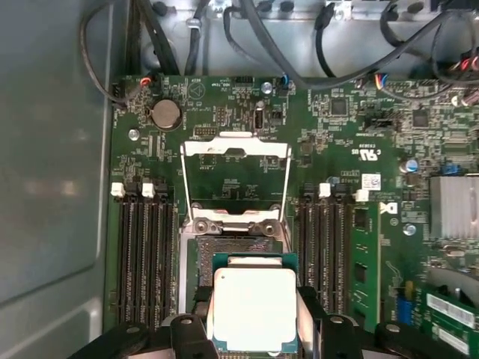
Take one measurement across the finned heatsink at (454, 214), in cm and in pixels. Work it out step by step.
Real span ≈ 4.0 cm
Opposite edges: (454, 176), (454, 238)
Span in pixels = 238 - 176 = 62 px
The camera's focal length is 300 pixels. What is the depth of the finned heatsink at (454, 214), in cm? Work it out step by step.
Depth = focal length * real span / span in pixels = 300 * 4.0 / 62 = 19.4 cm
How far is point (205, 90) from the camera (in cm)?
21.3
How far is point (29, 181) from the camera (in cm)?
13.6
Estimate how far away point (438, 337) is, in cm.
16.4
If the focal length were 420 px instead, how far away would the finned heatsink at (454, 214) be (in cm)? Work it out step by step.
Depth = focal length * real span / span in pixels = 420 * 4.0 / 62 = 27.1 cm
